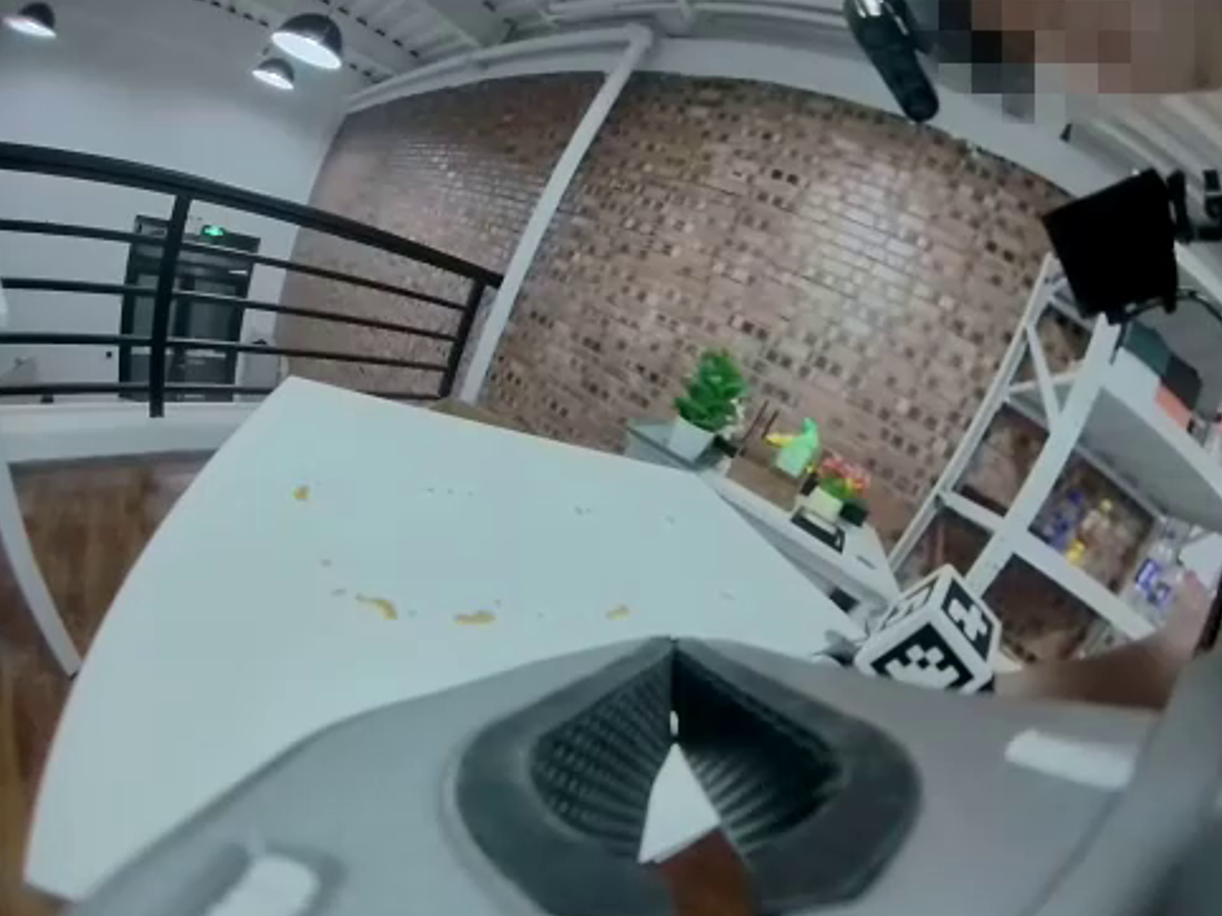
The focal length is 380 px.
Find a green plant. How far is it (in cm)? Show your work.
Position in the image: (709, 398)
Edge pixels: (696, 423), (733, 360)
Apparent size = sqrt((733 - 696)**2 + (423 - 360)**2) = 73 px
Actual size ~ 17.2 cm
Distance = focal length * actual size / apparent size = 380 * 17.2 / 73 = 89.5 cm
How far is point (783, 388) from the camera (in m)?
1.424
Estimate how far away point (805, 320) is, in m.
1.372
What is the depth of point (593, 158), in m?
1.736
